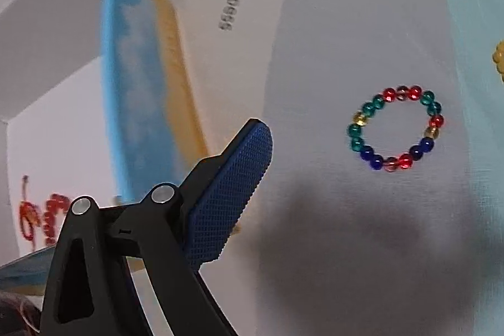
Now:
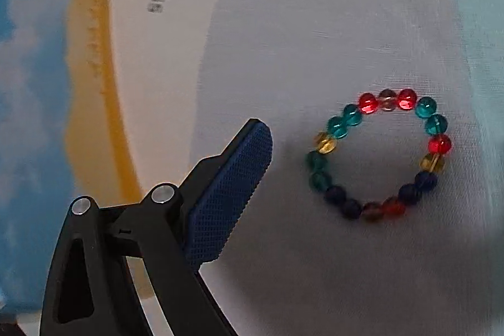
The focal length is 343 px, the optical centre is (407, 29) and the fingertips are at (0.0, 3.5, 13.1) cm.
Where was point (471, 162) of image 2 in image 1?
[457, 133]
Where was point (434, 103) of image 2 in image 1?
[433, 95]
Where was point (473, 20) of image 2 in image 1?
[460, 42]
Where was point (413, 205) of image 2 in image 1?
[418, 160]
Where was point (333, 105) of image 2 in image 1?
[366, 95]
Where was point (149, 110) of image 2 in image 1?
[224, 100]
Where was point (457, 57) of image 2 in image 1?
[449, 65]
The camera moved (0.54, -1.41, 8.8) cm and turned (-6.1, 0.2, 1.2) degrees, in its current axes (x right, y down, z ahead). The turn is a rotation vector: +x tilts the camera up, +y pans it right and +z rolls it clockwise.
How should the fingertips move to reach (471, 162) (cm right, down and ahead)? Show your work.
In image 1: (457, 133)
Lens distortion: small
Corrected for the turn = (457, 133) rotated by (6.1, -0.2, -1.2) degrees = (456, 93)
Disparity in y = 93 - 162 = -69 px
Pixels from centre = 93 - 29 = 64 px
Depth = (focal length * move down - pixels from centre * move ahead) / disparity = (343 * (-1.41) - 64 * 8.8) / (-69) = (-483.63 - 563.2) / (-69) = -1046.83 / (-69) = 15.2 cm
Right of the camera ≈ 3.0 cm
Down from the camera ≈ 6.3 cm
From the fingertips = (right, down, depth) - fingertips = (3.0, 6.3, 15.2) - (0.0, 3.5, 13.1) = (3.0, 2.8, 2.1) cm
If I closed now, would that point be between the fingertips? no
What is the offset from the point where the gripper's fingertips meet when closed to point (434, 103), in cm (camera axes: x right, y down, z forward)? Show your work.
In image 1: (433, 95)
Lens distortion: small
Corrected for the turn = (433, 95) rotated by (6.1, -0.2, -1.2) degrees = (432, 57)
Disparity in y = 57 - 103 = -46 px
Pixels from centre = 57 - 29 = 28 px
Depth = (focal length * move down - pixels from centre * move ahead) / disparity = (343 * (-1.41) - 28 * 8.8) / (-46) = (-483.63 - 246.4) / (-46) = -730.03 / (-46) = 15.9 cm
Right of the camera = (x - centre x) * depth / focal length = (434 - 407) * 15.9 / 343 = 1.3 cm
Down from the camera = (y - centre y) * depth / focal length = (103 - 29) * 15.9 / 343 = 3.4 cm
From the fingertips = (right, down, depth) - fingertips = (1.3, 3.4, 15.9) - (0.0, 3.5, 13.1) = (1.3, -0.1, 2.8) cm
If I closed now, would that point be between the fingertips? no
